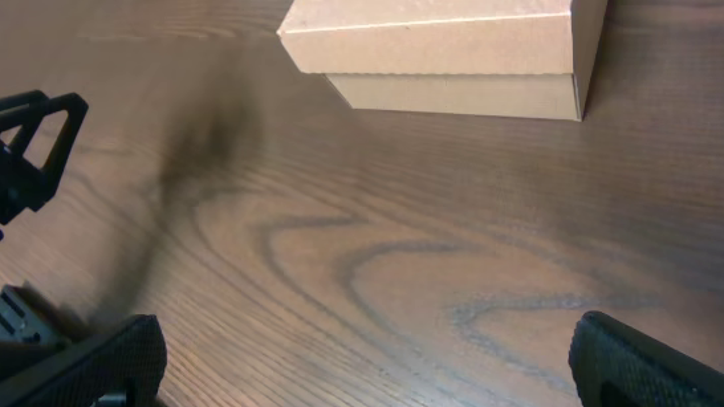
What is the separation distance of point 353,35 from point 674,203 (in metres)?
0.216

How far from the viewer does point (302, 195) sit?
0.381m

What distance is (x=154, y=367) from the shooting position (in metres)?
0.096

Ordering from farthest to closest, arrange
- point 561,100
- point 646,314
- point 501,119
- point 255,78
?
point 255,78
point 501,119
point 561,100
point 646,314

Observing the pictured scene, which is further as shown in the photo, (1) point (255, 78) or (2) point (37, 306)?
(2) point (37, 306)

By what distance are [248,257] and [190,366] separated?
0.102 meters

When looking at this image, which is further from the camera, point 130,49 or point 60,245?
point 130,49

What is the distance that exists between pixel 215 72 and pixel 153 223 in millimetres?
198

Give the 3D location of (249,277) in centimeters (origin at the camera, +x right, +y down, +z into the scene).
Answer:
(-9.7, 6.4, 37.6)

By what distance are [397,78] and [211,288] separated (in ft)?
0.811

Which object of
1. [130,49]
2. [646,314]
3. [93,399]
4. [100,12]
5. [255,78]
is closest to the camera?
[93,399]

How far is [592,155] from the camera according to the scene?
27.6 cm

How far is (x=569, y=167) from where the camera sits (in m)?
0.280

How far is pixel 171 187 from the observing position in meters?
0.478

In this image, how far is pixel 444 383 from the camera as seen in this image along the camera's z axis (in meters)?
0.268

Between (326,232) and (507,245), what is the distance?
0.144m

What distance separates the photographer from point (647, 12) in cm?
29.3

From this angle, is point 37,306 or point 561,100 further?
point 37,306

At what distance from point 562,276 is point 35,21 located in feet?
3.323

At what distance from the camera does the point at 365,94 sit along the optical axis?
35.2 cm

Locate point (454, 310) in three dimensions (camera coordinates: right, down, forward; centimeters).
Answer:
(6.0, 7.0, 28.2)

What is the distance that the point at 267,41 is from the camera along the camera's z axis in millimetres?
496

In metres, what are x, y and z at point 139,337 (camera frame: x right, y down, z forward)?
(-0.046, 0.028, 0.090)
